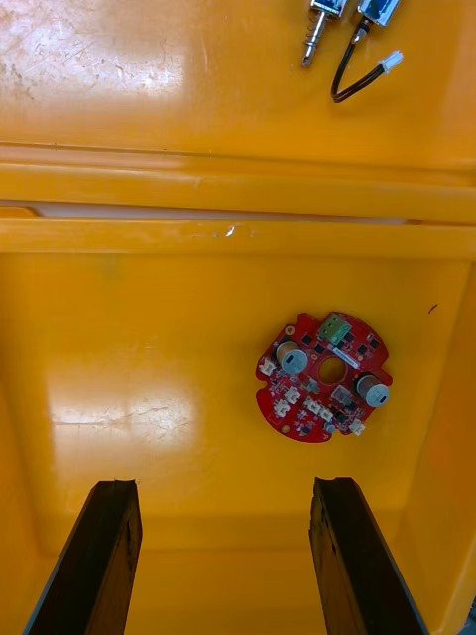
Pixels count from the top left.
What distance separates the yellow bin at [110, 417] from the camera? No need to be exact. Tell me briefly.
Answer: Estimated at 11 in.
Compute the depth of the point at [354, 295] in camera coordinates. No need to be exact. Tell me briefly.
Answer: 10 in from the camera.
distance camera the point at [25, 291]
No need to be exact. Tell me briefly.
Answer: 9 in, roughly.
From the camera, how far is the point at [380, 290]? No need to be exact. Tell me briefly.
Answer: Somewhere near 10 in.
